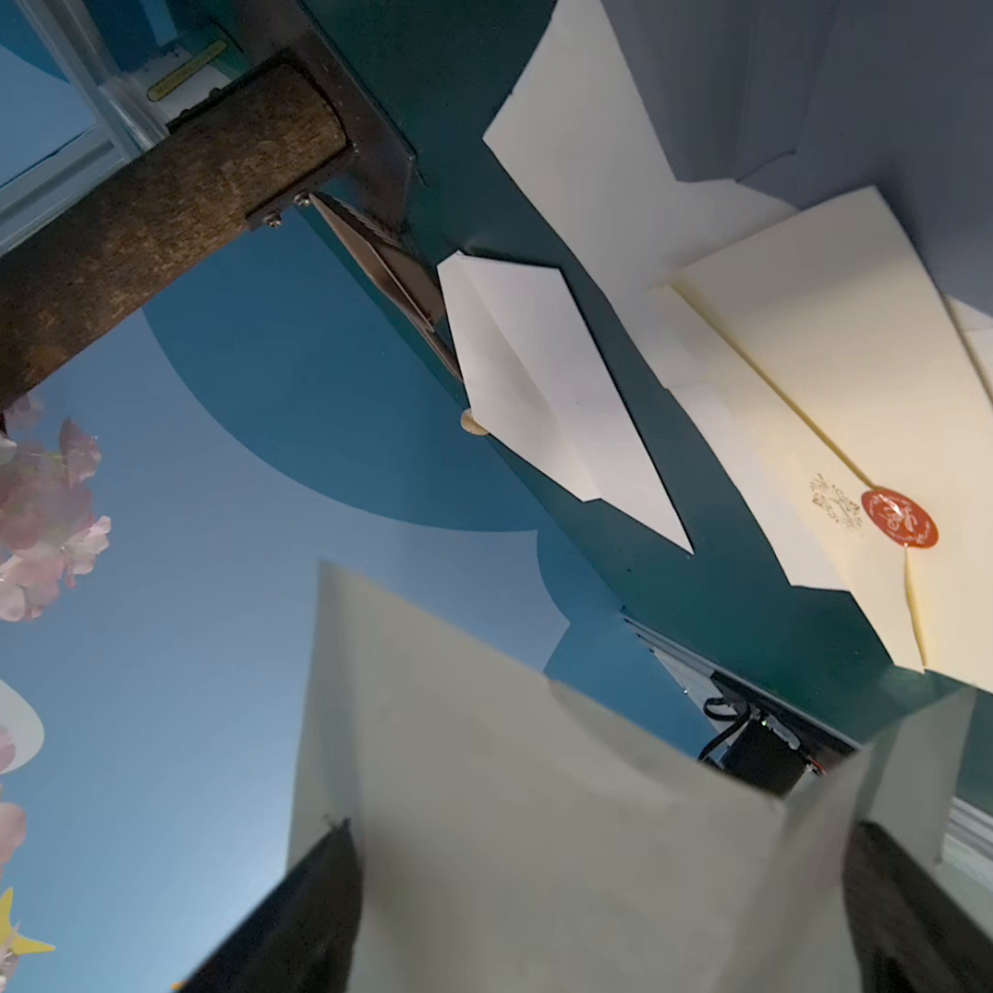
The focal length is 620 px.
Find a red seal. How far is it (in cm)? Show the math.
Location: (899, 517)
Edge pixels: (871, 488), (929, 546)
Size in pixels = sqrt((929 - 871)^2 + (546 - 488)^2) = 82 px
True size ≈ 3.0 cm
Depth = focal length * true size / size in pixels = 620 * 3.0 / 82 = 22.7 cm
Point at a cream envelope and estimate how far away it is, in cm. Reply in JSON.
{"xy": [819, 297], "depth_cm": 18.9}
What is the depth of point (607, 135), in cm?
21.1
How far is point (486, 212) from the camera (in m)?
0.315
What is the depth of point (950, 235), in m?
0.148
